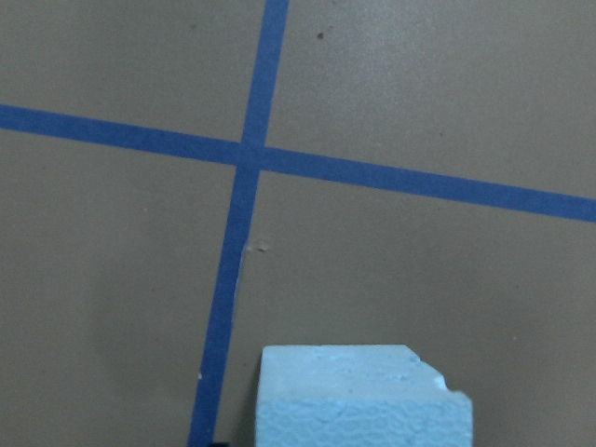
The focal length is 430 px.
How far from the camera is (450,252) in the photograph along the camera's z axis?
0.583 feet

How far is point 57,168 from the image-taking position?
0.17 meters

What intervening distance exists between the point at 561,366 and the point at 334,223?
0.11m

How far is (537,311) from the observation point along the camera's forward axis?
177 millimetres

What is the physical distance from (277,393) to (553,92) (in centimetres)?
16.8

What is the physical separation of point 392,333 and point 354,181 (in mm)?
64

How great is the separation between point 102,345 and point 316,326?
8.4 cm

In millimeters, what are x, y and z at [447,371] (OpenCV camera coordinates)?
(61, 60, 174)

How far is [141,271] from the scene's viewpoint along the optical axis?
172mm

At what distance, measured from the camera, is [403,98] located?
18.1cm

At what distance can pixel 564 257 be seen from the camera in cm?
17.9

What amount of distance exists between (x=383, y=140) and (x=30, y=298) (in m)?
0.15

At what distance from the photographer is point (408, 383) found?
0.13 m

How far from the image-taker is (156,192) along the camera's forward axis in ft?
0.57

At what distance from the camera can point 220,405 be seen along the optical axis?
17.0 centimetres

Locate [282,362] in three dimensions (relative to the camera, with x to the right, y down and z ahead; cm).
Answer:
(-0.5, 4.8, 14.8)

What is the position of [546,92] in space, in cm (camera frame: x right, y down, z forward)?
(10.7, -5.6, 18.4)

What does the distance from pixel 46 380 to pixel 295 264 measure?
0.11m
